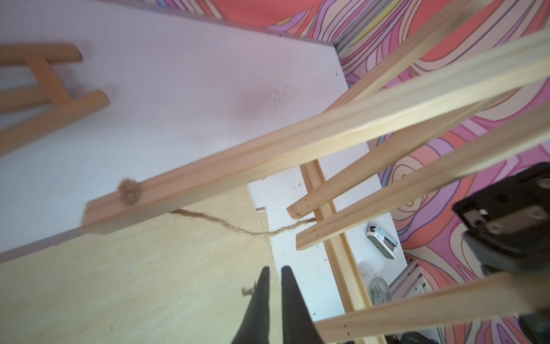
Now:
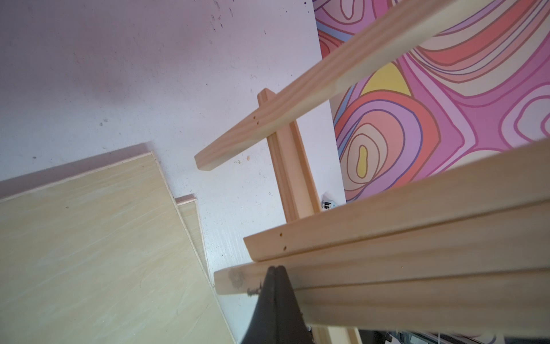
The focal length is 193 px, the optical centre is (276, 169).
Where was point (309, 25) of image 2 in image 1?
[342, 88]
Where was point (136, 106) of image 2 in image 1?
hidden
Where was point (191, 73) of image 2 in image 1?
[263, 133]
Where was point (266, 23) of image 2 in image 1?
[309, 95]
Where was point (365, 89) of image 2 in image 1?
hidden
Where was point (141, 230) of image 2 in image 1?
[238, 223]
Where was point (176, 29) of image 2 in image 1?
[255, 111]
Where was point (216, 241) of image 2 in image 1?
[279, 242]
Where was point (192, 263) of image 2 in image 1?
[265, 252]
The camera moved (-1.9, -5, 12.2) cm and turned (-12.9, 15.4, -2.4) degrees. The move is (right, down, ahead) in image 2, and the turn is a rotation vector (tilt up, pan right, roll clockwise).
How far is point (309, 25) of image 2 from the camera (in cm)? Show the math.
In image 1: (342, 88)
Lens distortion: small, but non-square pixels can throw off triangulation
Estimated depth ≈ 47.2 cm
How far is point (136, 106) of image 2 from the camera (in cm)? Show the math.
In image 1: hidden, so can't triangulate
Estimated depth ≈ 21.7 cm
